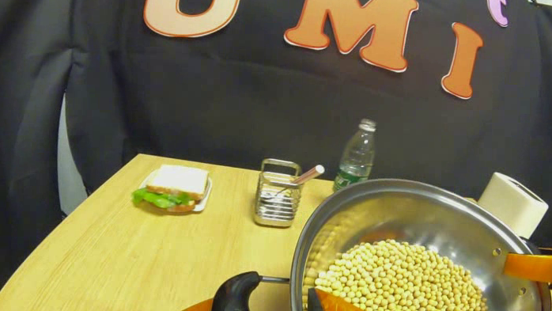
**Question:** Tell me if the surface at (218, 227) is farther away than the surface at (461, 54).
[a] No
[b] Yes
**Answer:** a

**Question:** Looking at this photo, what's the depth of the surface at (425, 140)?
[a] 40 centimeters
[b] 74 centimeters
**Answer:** b

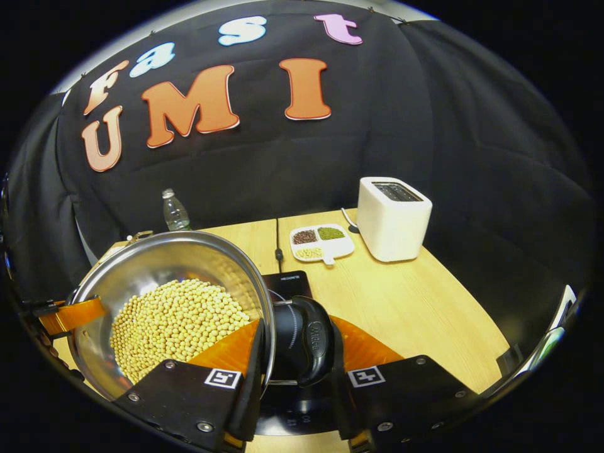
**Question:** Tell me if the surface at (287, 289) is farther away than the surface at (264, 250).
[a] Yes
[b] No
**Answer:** b

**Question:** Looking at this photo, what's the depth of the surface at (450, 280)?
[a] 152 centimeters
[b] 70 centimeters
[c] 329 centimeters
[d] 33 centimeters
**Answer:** d

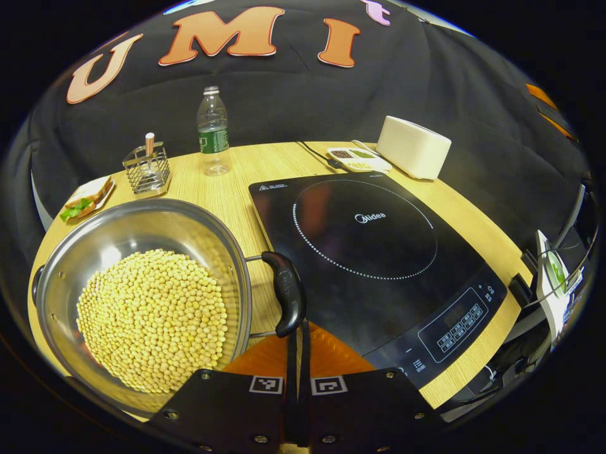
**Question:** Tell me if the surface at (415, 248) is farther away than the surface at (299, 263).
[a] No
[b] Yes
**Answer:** b

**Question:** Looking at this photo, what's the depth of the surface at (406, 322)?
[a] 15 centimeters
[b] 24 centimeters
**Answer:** a

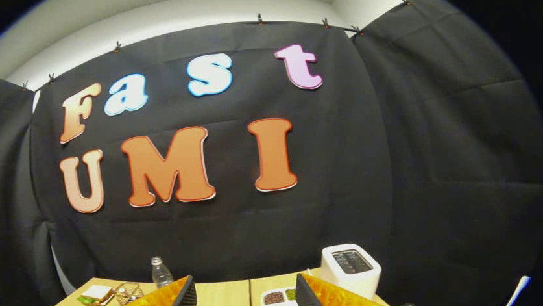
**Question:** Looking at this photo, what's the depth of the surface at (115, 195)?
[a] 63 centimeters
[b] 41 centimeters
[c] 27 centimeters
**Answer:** a

